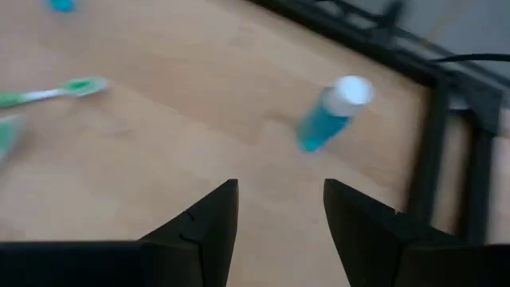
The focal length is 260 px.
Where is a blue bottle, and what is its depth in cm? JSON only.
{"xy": [346, 96], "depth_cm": 17.5}
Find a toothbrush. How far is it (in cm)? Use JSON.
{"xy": [78, 88], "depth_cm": 23.8}
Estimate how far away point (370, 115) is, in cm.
28.3
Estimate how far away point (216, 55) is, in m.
0.275
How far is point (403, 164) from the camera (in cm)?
27.0
